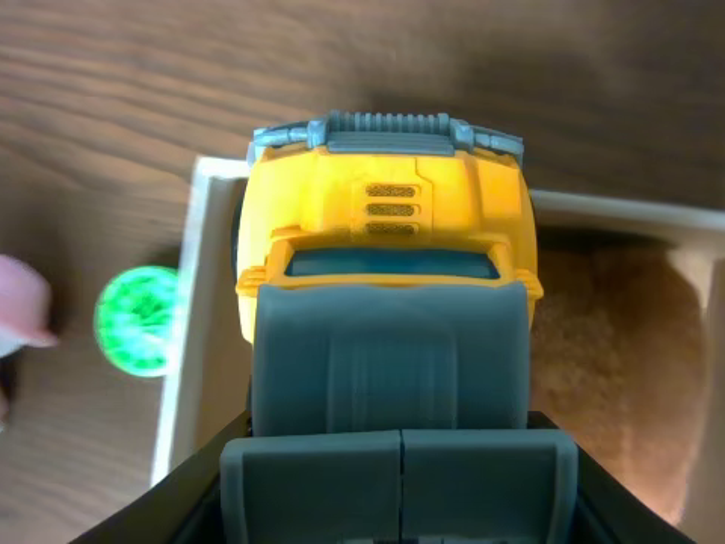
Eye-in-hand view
<question>Tell me the distance from the viewpoint to the spot at (582, 503).</question>
<answer>approximately 6.1 centimeters</answer>
<question>nearer the camera? the spot at (388, 176) or the spot at (571, 136)</question>
<answer>the spot at (388, 176)</answer>
<question>Quick one: the spot at (491, 165) nearer the lens than the spot at (387, 49)? (Y/N)</question>
<answer>Y</answer>
